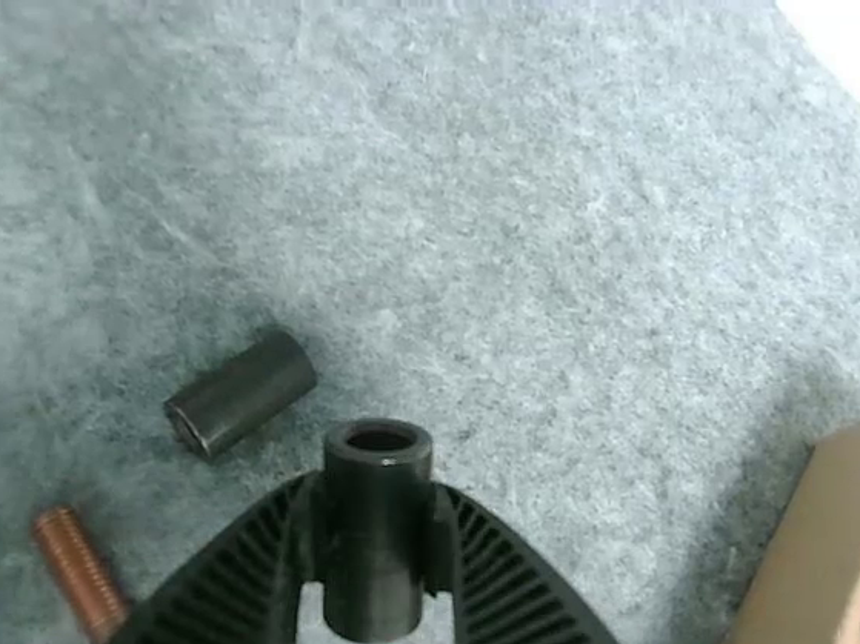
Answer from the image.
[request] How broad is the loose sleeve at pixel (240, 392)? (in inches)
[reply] 0.7 in.
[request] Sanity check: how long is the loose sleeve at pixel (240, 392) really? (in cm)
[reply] 3.6 cm.
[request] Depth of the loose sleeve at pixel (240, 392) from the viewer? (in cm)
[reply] 16.5 cm.
